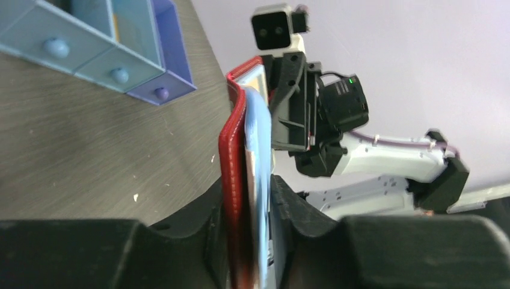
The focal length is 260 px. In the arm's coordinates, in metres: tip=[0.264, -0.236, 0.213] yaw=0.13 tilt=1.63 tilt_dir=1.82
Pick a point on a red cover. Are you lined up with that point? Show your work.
Red cover: at (231, 142)
Going straight down, the gripper lands at: (37, 253)
Error right in the picture ≈ -0.051 m (measured in the arm's xy plane; from this camera angle, the point appears right of the landing spot)
Error up in the picture ≈ -0.032 m (measured in the arm's xy plane; from this camera angle, the point appears above the landing spot)
Picture right, in the arm's axes = (cos(yaw), sin(yaw)) = (cos(0.13), sin(0.13)) = (0.992, 0.130)
Picture up, in the arm's axes = (-sin(yaw), cos(yaw)) = (-0.130, 0.992)
Move = error right × picture right + error up × picture up = -0.051 × (0.992, 0.130) + (-0.032) × (-0.130, 0.992) = (-0.046, -0.038) m
New position = tip + move = (0.264, -0.236) + (-0.046, -0.038) = (0.218, -0.274) m
Distance to move = √((-0.046)² + (-0.038)²) = 0.060 m
Lined up (within 0.02 m)? 0.060 ≥ 0.02, so no
